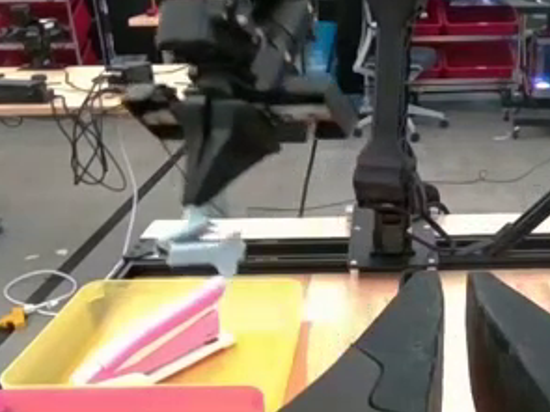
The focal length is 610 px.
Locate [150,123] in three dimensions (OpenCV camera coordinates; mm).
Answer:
(-97, -66, 515)

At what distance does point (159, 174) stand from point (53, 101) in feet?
4.582

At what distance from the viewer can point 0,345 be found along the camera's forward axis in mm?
2366

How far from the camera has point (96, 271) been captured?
9.016 ft

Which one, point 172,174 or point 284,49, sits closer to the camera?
point 284,49

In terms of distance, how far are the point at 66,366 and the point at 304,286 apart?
0.293 m

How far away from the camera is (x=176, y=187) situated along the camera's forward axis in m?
3.455

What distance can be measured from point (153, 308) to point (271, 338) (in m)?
0.146

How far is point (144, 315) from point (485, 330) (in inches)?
27.96

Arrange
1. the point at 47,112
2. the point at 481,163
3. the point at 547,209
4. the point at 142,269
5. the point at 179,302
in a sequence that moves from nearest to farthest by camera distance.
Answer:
the point at 179,302
the point at 547,209
the point at 142,269
the point at 47,112
the point at 481,163

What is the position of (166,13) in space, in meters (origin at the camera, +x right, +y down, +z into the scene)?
(-0.072, -0.132, 0.436)

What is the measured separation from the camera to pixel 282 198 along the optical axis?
10.249 feet

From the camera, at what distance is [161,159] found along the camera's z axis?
12.575 feet

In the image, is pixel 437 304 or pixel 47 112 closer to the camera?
pixel 437 304

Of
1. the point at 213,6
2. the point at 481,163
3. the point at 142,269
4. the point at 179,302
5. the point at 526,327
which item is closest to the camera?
the point at 526,327

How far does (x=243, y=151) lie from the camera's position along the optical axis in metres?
0.454

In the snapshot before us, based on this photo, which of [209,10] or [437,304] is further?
[209,10]

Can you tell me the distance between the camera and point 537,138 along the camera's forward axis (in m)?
3.675

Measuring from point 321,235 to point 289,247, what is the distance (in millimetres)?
63

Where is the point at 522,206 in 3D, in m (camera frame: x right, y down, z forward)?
(1.216, 0.001, 2.810)

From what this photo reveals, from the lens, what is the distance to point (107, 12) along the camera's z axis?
450.5cm

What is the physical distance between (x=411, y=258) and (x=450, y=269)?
5.7cm

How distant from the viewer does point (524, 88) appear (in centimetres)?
371.9
